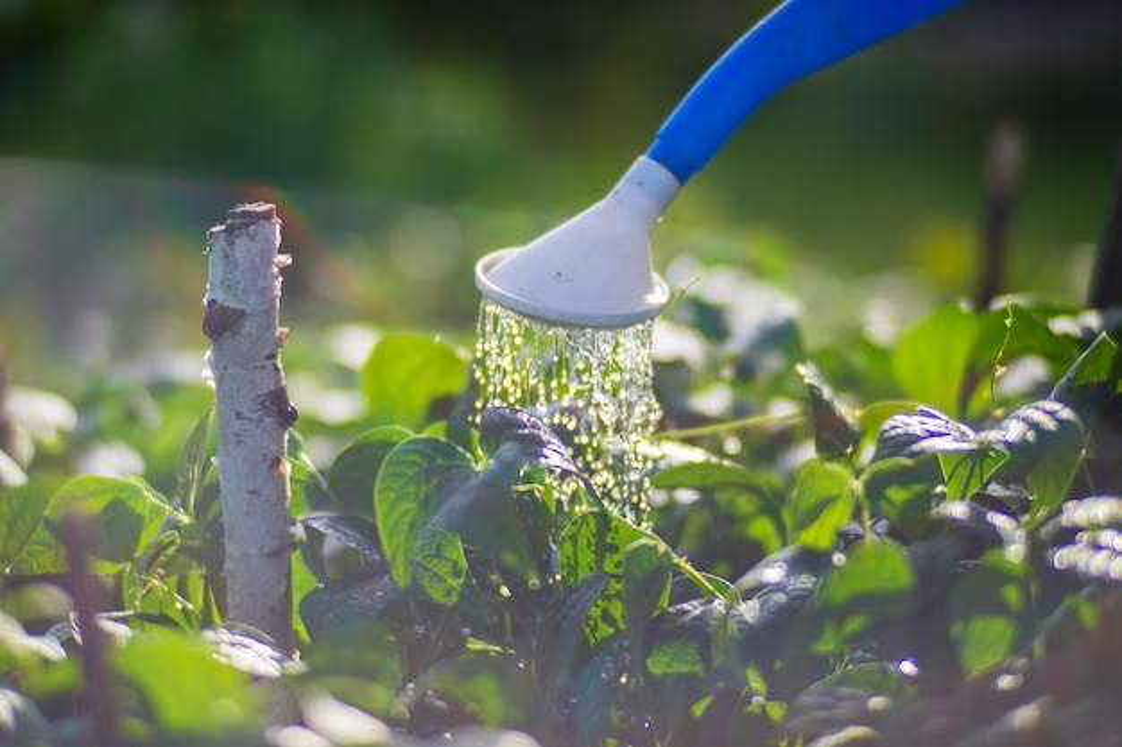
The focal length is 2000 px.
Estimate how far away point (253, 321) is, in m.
1.05
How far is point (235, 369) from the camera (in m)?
1.05
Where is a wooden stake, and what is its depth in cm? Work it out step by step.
Location: (253, 414)
Edges: (242, 206), (285, 651)
Apparent span = sqrt((285 - 242)^2 + (651 - 206)^2) = 447 px
Physical span ≈ 23.6 cm
Depth = focal length * physical span / apparent span = 2000 * 23.6 / 447 = 105.6 cm
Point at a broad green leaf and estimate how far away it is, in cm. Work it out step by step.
Location: (110, 518)
Edges: (8, 568), (162, 498)
Apparent span = sqrt((162 - 8)^2 + (568 - 498)^2) = 169 px
Physical span ≈ 9.3 cm
Depth = focal length * physical span / apparent span = 2000 * 9.3 / 169 = 110.1 cm
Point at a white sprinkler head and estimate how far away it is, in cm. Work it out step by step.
Location: (590, 260)
Edges: (509, 309), (680, 188)
Apparent span = sqrt((680 - 509)^2 + (309 - 188)^2) = 209 px
Physical span ≈ 11.6 cm
Depth = focal length * physical span / apparent span = 2000 * 11.6 / 209 = 111.0 cm
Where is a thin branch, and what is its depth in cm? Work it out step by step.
Location: (997, 208)
Edges: (983, 310), (1009, 124)
Apparent span = sqrt((1009 - 983)^2 + (310 - 124)^2) = 188 px
Physical span ≈ 18.9 cm
Depth = focal length * physical span / apparent span = 2000 * 18.9 / 188 = 201.1 cm
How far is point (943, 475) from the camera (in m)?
1.03
